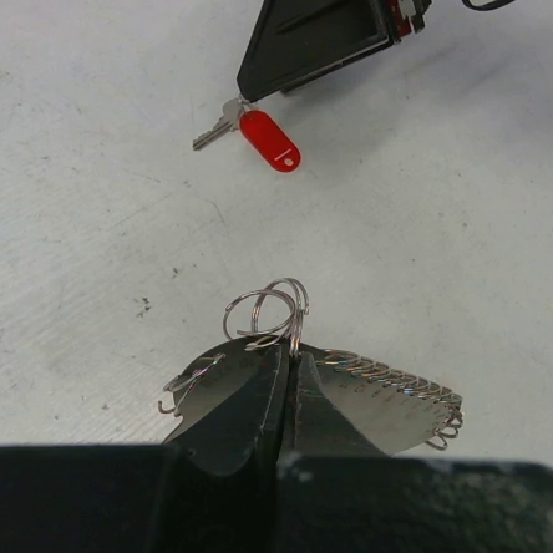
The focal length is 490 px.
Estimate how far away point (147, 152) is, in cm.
29.7
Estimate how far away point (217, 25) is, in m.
0.340
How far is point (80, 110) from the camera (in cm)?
29.7
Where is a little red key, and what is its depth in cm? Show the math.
Position in the image: (260, 130)
Edges: (245, 112), (295, 169)
Size in the image = √((295 - 245)² + (169 - 112)²) = 76 px
True size ≈ 4.9 cm
Depth = focal length × true size / size in the image = 490 × 4.9 / 76 = 31.6 cm
